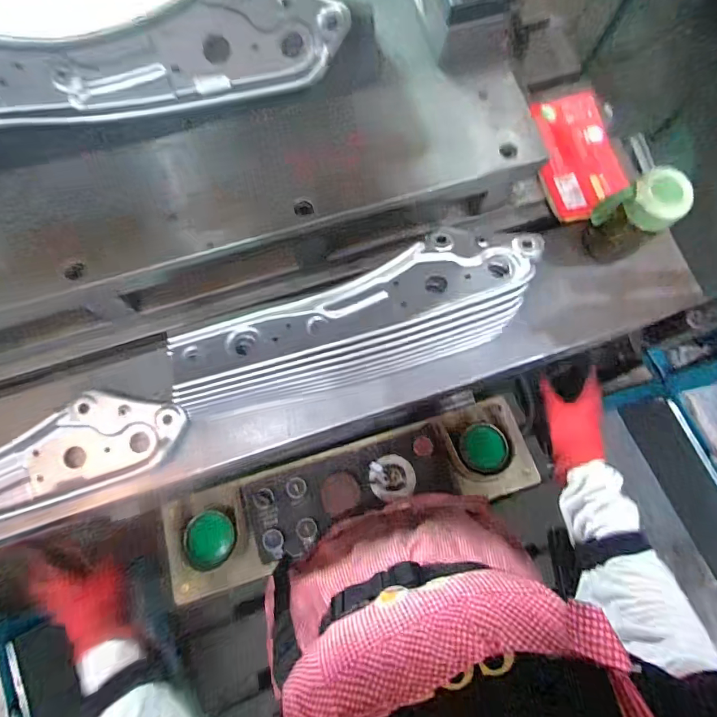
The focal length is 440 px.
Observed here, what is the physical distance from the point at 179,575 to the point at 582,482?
0.55 metres

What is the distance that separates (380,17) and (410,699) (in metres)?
0.68

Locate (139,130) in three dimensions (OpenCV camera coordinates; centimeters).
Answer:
(-23.7, -24.7, 47.5)

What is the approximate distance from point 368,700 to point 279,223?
0.52 meters

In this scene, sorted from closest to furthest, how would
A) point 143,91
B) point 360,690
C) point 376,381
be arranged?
point 360,690 < point 143,91 < point 376,381

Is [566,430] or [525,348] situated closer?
[566,430]

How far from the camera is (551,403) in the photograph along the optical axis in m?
0.51

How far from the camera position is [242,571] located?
0.63m

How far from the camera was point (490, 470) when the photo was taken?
0.66 metres

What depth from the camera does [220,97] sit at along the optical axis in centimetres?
47.1

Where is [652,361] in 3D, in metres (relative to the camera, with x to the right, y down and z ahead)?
(0.591, 0.005, 0.880)

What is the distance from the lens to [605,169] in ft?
2.12

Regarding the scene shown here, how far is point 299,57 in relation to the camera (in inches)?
18.28

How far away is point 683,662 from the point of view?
34.3cm

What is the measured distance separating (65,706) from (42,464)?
50.5 centimetres

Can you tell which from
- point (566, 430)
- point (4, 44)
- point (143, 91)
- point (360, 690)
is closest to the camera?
point (360, 690)

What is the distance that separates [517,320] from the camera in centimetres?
59.8

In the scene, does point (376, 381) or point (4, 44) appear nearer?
point (4, 44)

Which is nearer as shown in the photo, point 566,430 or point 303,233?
point 566,430

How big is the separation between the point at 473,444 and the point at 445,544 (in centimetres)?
25.3

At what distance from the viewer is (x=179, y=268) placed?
21.89 inches

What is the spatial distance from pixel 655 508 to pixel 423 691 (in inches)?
57.58

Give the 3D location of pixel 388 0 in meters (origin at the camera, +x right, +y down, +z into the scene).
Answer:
(0.037, -0.443, 0.543)
